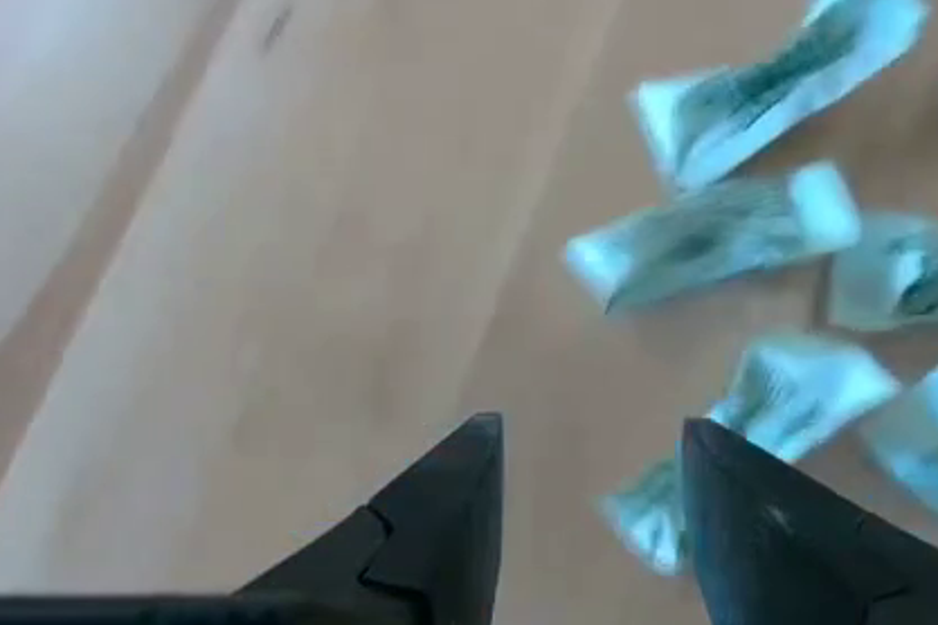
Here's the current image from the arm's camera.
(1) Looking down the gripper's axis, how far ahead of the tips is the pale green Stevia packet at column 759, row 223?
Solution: roughly 5.5cm
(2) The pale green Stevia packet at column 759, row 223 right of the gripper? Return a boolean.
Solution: true
